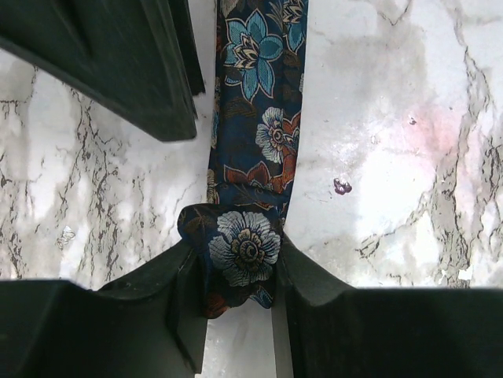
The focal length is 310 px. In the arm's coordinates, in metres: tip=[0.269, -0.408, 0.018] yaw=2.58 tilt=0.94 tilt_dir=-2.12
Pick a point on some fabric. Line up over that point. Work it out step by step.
Fabric: at (234, 231)
Going straight down, the gripper lands at: (240, 231)
Error right in the picture ≈ 0.001 m
Error up in the picture ≈ 0.002 m
Picture right, in the arm's axes = (cos(yaw), sin(yaw)) = (cos(2.58), sin(2.58)) = (-0.846, 0.533)
Picture up, in the arm's axes = (-sin(yaw), cos(yaw)) = (-0.533, -0.846)
Move = error right × picture right + error up × picture up = 0.001 × (-0.846, 0.533) + 0.002 × (-0.533, -0.846) = (-0.002, -0.001) m
Target = tip + move = (0.269, -0.408) + (-0.002, -0.001) = (0.267, -0.409) m
Distance to move = √((-0.002)² + (-0.001)²) = 0.002 m
Lined up already (within 0.02 m)? 0.002 < 0.02, so yes
